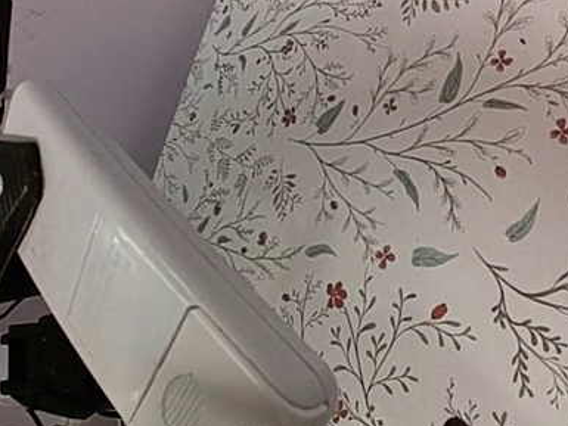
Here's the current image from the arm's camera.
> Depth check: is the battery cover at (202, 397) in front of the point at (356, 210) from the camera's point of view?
yep
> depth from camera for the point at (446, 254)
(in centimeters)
28 cm
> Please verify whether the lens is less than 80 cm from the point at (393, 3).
yep
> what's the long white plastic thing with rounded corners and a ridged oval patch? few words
looks like a remote control, seen from the back
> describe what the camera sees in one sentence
A white plastic handheld device, with black gripper parts at the left edge, is seen close up over a pale surface printed with leafy branches and small red flowers.
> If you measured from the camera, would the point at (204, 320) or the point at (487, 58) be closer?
the point at (204, 320)
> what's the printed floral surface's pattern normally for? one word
Decoration
